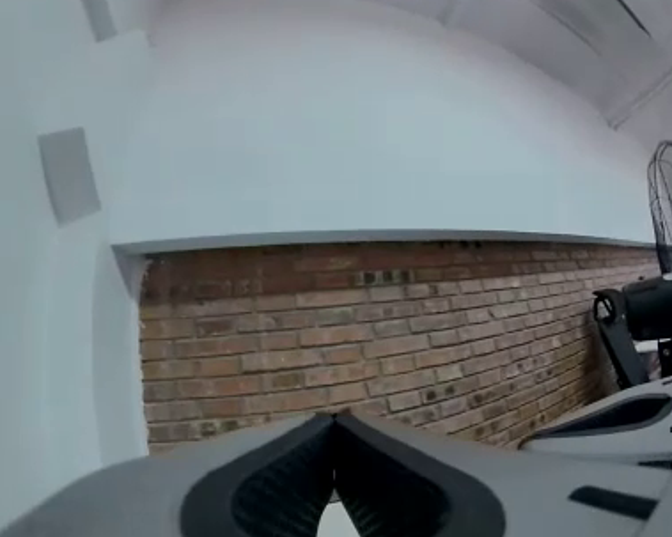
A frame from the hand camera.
Question: What's the camera depth reading for the spot at column 296, row 438? [centimeters] Round it. Write numbers in words.
Answer: eight centimetres

Question: How far into the scene is the spot at column 474, row 100, counting from the camera? [centimeters] Round it. Write numbers in words.
Answer: one hundred seventeen centimetres

Question: Is it the case that the spot at column 259, row 116 is closer to the camera than the spot at column 385, row 89?
Answer: yes

Question: If I drew a straight line from the spot at column 385, row 89 to the spot at column 463, row 426, how long would it be? [centimeters] Round it. Write numbers in words.
Answer: one hundred thirty-three centimetres

Question: Any idea how far the spot at column 330, row 80 is from the spot at column 296, row 438? [centimeters] Round it. Write numbers in words.
Answer: one hundred nineteen centimetres

Question: hey which is further back, the spot at column 330, row 80 or the spot at column 121, row 424
Answer: the spot at column 330, row 80

Question: What is the depth value of the spot at column 463, row 426? [centimeters] Round it. Write numbers in words.
Answer: seventy-nine centimetres

Question: need distance the spot at column 474, row 100 to the spot at column 121, row 424
[centimeters] Round it. Write numbers in words.
Answer: one hundred eighty-nine centimetres

